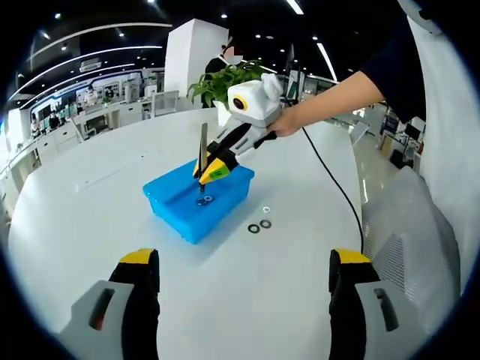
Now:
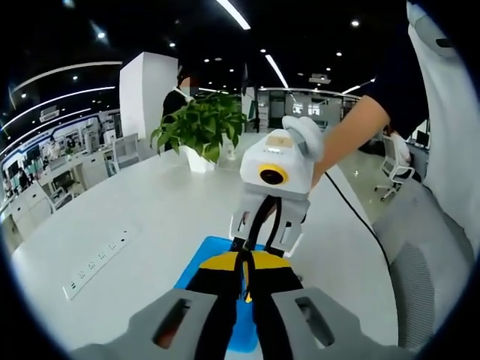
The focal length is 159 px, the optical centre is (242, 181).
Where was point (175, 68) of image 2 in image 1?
[225, 38]
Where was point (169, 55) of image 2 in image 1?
[220, 26]
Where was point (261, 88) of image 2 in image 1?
[310, 74]
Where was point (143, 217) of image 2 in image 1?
[165, 146]
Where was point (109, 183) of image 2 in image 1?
[142, 124]
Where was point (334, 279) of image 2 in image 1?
[302, 224]
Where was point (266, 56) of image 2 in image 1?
[318, 44]
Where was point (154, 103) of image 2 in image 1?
[198, 67]
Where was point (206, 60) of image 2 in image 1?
[257, 36]
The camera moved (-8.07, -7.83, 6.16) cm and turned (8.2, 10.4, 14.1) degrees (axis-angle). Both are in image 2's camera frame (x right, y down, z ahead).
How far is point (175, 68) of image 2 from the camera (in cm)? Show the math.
Same point in image 1: (225, 38)
Lens distortion: too large to triangulate
Depth by eye ≈ 271.0 cm
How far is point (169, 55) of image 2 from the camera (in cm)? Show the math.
Same point in image 1: (220, 26)
Lens distortion: too large to triangulate
Depth by eye ≈ 250.1 cm
